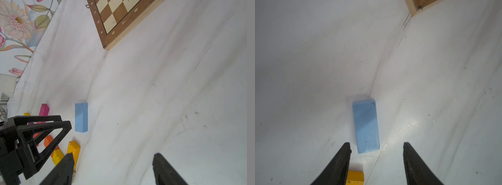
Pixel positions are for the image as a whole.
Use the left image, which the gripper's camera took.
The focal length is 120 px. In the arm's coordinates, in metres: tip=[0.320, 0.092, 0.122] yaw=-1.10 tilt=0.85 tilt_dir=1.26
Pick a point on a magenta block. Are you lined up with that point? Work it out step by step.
Magenta block: pixel (44, 110)
Where the gripper would land if lowered vertically: (160, 134)
Error right in the picture ≈ -0.350 m
Error up in the picture ≈ 0.021 m
Picture right, in the arm's axes = (cos(yaw), sin(yaw)) = (cos(-1.10), sin(-1.10)) = (0.454, -0.891)
Picture up, in the arm's axes = (-sin(yaw), cos(yaw)) = (0.891, 0.454)
Move = error right · picture right + error up · picture up = -0.350 · (0.454, -0.891) + 0.021 · (0.891, 0.454) = (-0.140, 0.321) m
Goal = tip + move = (0.320, 0.092) + (-0.140, 0.321) = (0.180, 0.413) m
Distance to move = √((-0.140)² + 0.321²) = 0.350 m
Lined up (within 0.02 m)? 0.350 ≥ 0.02, so no
